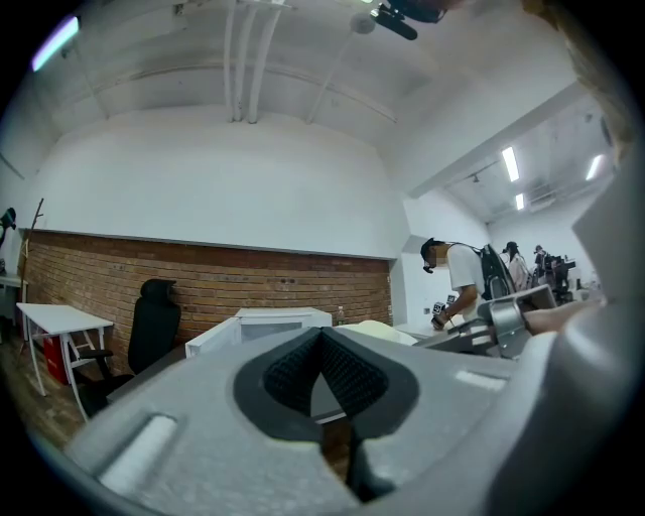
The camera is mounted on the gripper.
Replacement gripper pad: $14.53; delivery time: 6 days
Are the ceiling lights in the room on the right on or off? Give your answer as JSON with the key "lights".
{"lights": "on"}
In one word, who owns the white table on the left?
Unknown
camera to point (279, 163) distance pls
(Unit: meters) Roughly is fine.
1.3 meters.
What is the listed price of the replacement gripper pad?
The replacement gripper pad is listed at $14.53.
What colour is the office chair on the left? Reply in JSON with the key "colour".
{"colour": "black"}
